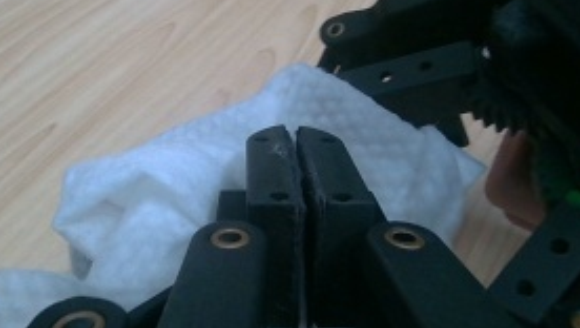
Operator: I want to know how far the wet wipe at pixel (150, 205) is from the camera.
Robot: approximately 9.6 centimeters
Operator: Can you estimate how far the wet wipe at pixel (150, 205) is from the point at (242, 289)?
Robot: approximately 4.3 centimeters
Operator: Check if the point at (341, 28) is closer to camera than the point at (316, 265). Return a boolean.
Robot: false
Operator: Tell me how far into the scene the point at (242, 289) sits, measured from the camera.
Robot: approximately 6.0 centimeters
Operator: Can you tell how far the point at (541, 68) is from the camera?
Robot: approximately 10.2 centimeters
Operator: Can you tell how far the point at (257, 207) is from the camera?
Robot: approximately 7.8 centimeters
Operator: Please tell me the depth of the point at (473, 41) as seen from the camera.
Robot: approximately 12.6 centimeters
